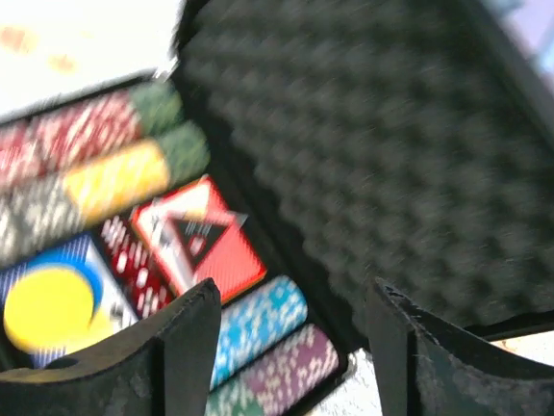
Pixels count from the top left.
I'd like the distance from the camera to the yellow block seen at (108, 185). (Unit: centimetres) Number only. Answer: 29.1
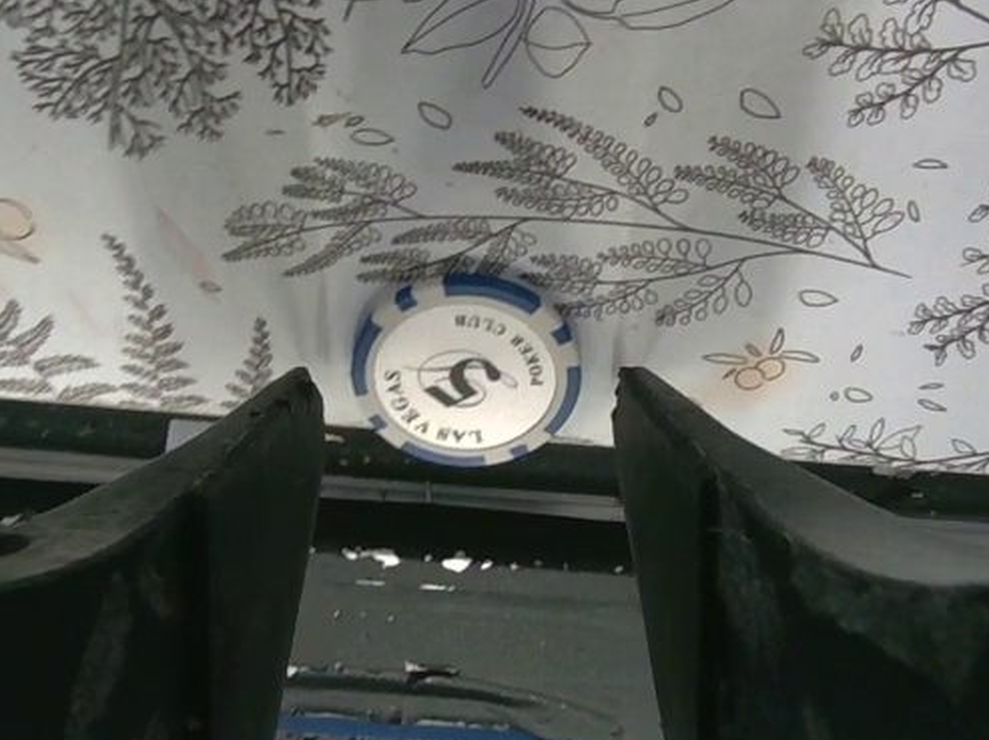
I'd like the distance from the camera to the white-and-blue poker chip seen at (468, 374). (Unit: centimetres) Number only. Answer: 15.4
